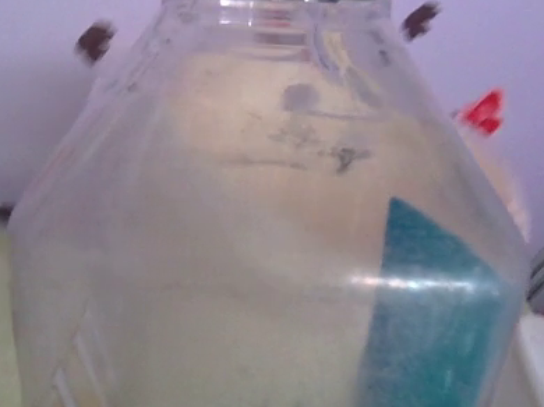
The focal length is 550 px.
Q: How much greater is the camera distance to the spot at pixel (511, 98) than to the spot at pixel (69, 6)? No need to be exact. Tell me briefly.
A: Approximately 19 centimeters.
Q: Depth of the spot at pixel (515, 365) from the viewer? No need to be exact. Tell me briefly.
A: About 61 centimeters from the camera.
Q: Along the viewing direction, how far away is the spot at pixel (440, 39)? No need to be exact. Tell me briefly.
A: Looks like 61 centimeters.
